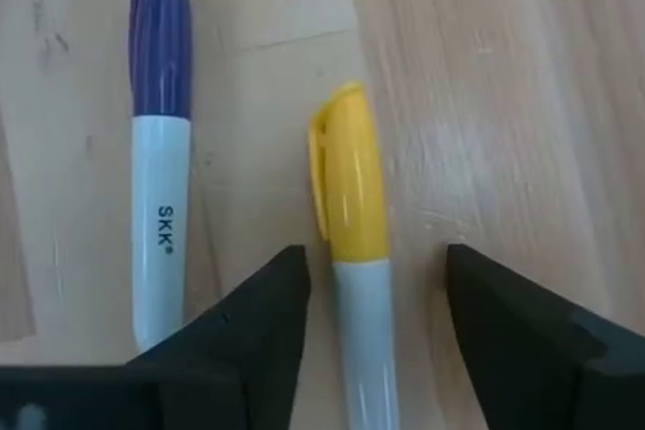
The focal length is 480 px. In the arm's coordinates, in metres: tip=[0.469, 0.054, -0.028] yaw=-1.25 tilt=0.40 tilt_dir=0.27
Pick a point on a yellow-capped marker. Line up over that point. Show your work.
Yellow-capped marker: at (351, 230)
Where the gripper would land: (376, 261)
Gap right in the picture ≈ -0.008 m
Gap up in the picture ≈ 0.008 m
Picture right, in the arm's axes = (cos(yaw), sin(yaw)) = (cos(-1.25), sin(-1.25)) = (0.315, -0.949)
Picture up, in the arm's axes = (-sin(yaw), cos(yaw)) = (0.949, 0.315)
Move = gap right × picture right + gap up × picture up = -0.008 × (0.315, -0.949) + 0.008 × (0.949, 0.315) = (0.005, 0.010) m
Goal = tip + move = (0.469, 0.054) + (0.005, 0.010) = (0.474, 0.064) m
Distance to move = √(0.005² + 0.010²) = 0.011 m
Lined up before the move (within 0.02 m)? 0.011 < 0.02, so yes
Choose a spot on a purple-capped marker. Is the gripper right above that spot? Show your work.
Purple-capped marker: at (159, 133)
Where the gripper would land: (376, 261)
Gap right in the picture ≈ -0.042 m
Gap up in the picture ≈ 0.026 m
Picture right, in the arm's axes = (cos(yaw), sin(yaw)) = (cos(-1.25), sin(-1.25)) = (0.315, -0.949)
Picture up, in the arm's axes = (-sin(yaw), cos(yaw)) = (0.949, 0.315)
Move = gap right × picture right + gap up × picture up = -0.042 × (0.315, -0.949) + 0.026 × (0.949, 0.315) = (0.011, 0.048) m
Goal = tip + move = (0.469, 0.054) + (0.011, 0.048) = (0.480, 0.102) m
Distance to move = √(0.011² + 0.048²) = 0.049 m
Lined up (within 0.02 m)? 0.049 ≥ 0.02, so no
